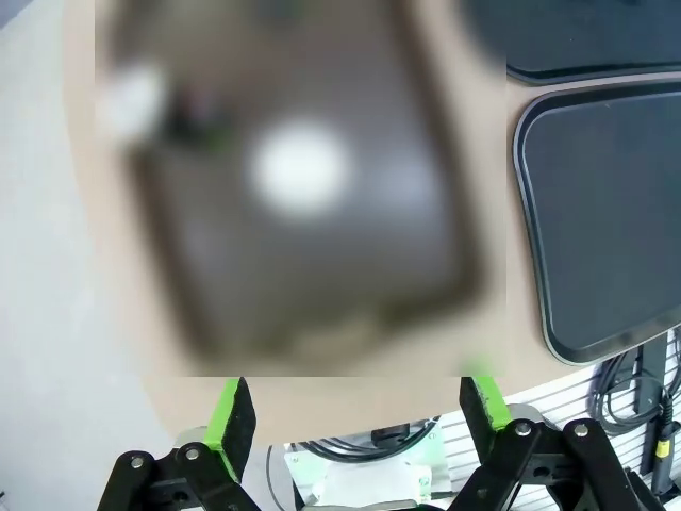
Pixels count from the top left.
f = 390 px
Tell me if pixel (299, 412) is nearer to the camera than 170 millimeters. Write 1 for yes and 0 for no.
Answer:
0
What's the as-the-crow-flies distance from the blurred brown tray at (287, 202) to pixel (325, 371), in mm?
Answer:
about 162 millimeters
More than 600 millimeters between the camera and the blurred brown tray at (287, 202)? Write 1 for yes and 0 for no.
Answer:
0
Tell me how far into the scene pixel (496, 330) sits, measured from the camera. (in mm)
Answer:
about 339 millimeters
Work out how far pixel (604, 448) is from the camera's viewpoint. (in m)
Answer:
about 0.073 meters
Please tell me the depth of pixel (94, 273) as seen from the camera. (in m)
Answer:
about 0.364 meters
